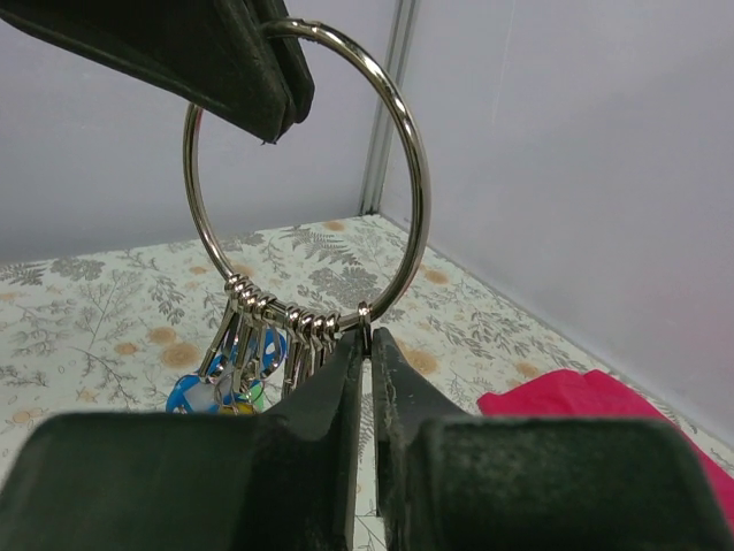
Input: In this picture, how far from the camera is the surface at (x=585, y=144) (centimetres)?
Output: 59.4 centimetres.
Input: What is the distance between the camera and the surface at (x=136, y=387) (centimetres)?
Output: 42.4 centimetres.
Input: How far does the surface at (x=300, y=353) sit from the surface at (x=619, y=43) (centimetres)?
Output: 59.5 centimetres.
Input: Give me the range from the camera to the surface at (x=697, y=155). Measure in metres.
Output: 0.499 metres.
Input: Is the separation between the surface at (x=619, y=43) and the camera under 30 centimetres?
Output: Nope.
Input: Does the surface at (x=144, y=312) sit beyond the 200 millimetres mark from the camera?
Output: Yep.
